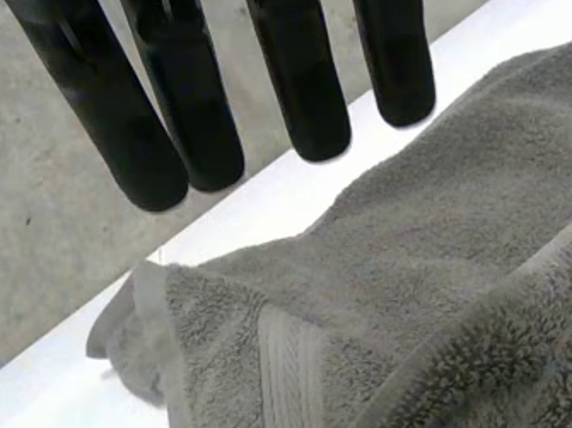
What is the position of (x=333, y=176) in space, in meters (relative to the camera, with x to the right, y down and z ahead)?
(0.043, -0.033, 0.596)

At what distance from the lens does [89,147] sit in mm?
708

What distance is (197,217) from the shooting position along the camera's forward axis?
2.452 ft

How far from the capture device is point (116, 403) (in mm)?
439

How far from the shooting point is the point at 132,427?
39.8 centimetres

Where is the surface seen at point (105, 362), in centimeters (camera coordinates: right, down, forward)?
(-13.4, 11.2, 51.7)

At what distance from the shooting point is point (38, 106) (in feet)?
2.249

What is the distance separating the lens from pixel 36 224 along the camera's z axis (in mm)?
695

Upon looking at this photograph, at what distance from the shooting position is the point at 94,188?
711mm

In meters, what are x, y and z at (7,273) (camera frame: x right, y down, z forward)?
(-0.269, 0.060, 0.689)

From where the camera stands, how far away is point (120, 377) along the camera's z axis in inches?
17.43

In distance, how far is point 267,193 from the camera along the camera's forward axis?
26.52 inches

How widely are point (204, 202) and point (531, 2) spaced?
420 mm
